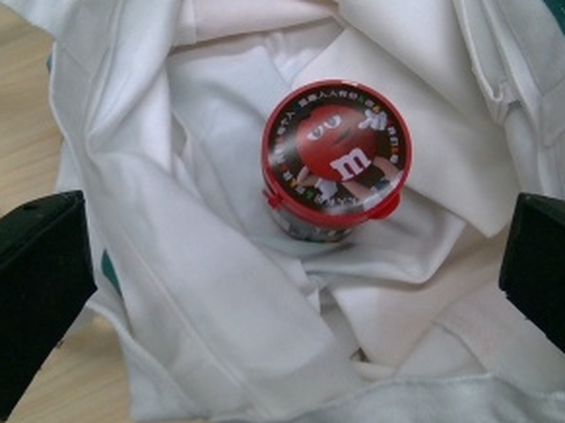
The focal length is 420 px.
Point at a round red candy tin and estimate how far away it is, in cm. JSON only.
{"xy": [336, 160], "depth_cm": 17.6}
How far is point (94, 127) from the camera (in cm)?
20.7
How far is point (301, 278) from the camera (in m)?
0.192
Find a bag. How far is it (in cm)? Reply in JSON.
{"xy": [358, 336], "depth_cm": 20.8}
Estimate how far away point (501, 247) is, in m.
0.234
